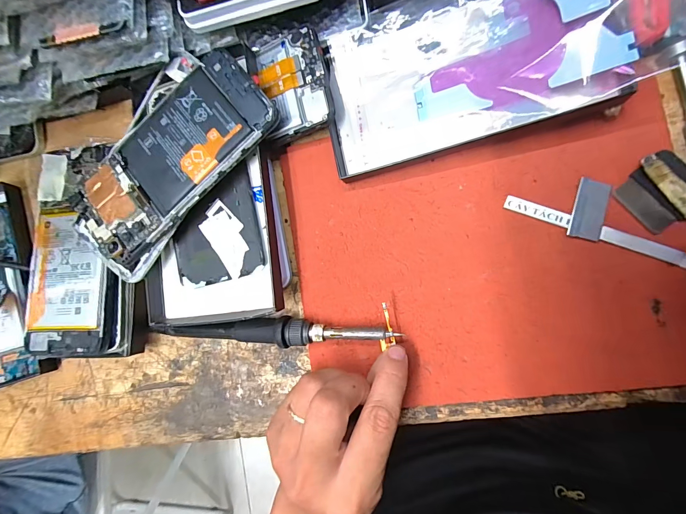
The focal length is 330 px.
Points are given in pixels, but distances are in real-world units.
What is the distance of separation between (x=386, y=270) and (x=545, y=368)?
12.0 centimetres

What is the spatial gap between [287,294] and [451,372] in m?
0.129

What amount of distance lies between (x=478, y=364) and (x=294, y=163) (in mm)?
193

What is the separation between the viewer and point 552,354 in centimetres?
21.4

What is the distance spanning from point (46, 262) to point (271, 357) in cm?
19.0

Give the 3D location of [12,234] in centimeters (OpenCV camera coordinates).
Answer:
(-29.0, -2.0, 29.1)

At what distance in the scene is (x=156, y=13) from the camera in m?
0.210

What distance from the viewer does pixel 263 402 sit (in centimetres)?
25.4

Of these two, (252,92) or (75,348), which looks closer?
(252,92)

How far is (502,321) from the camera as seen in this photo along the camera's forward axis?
8.66 inches

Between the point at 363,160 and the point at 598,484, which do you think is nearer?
the point at 363,160

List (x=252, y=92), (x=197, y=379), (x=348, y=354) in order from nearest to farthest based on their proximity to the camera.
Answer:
(x=252, y=92) < (x=348, y=354) < (x=197, y=379)

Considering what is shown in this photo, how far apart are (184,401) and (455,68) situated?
0.314 meters

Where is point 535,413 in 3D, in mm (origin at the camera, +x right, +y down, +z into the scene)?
(125, 102, 216)

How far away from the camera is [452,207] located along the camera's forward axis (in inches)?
9.02

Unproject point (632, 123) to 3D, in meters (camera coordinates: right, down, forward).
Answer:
(0.182, -0.084, 0.208)

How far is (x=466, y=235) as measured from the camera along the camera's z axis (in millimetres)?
226

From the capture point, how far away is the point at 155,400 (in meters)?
0.271

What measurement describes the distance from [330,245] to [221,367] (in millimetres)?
130

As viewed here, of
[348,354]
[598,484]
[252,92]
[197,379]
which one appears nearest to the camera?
[252,92]

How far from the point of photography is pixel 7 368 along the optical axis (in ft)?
0.911

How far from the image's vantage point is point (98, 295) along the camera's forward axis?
0.248 meters

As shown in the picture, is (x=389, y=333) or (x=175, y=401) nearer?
(x=389, y=333)
